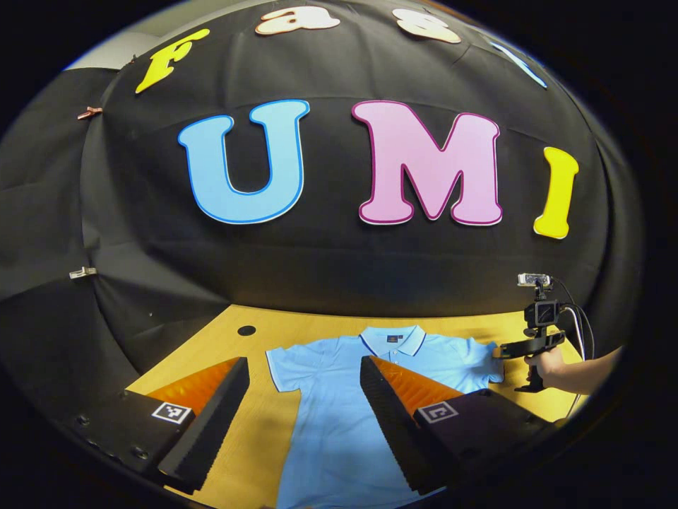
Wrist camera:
Prompt: Please determine how far apart the shirt at 341,396 and the spot at pixel 150,353 are.
Response: approximately 707 mm

Prompt: distance camera the shirt at 341,396
Response: approximately 345 mm

Prompt: Does the spot at pixel 147,163 lie beyond 260 mm of the camera?
Response: yes

